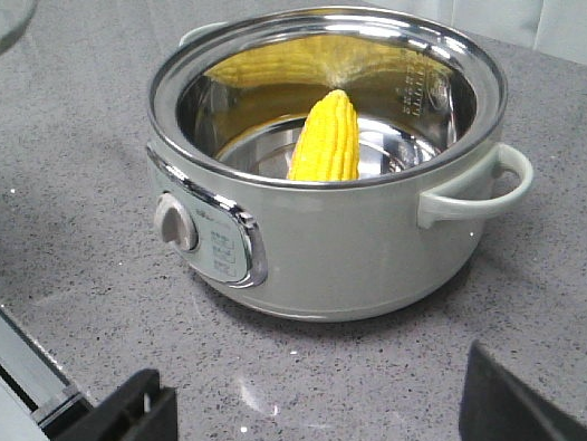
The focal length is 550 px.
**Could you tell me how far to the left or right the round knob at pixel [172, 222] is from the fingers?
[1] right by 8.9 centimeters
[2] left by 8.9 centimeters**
2

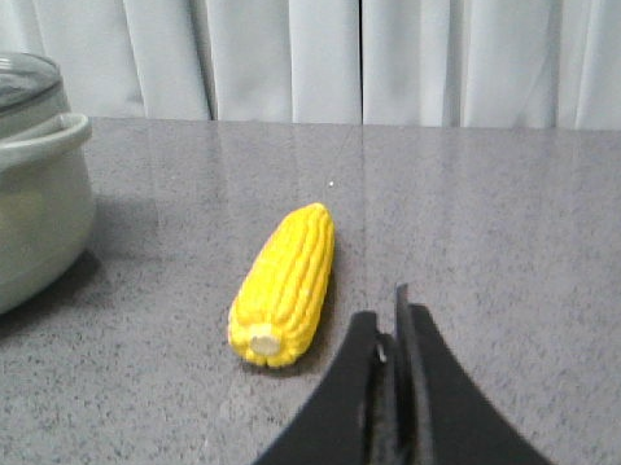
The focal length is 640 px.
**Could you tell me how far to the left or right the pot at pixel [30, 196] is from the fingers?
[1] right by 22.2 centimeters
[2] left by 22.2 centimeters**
2

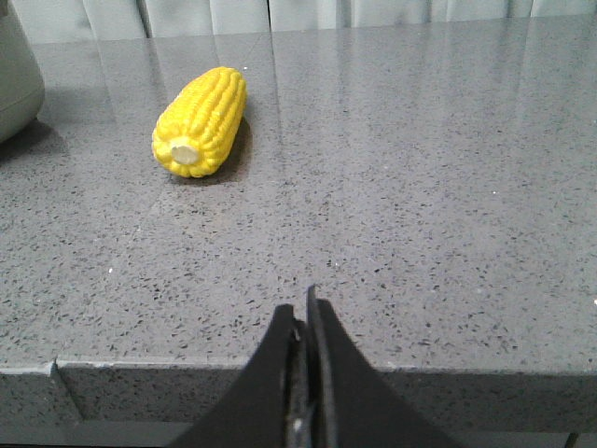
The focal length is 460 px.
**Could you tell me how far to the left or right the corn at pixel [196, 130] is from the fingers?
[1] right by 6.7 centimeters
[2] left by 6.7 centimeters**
2

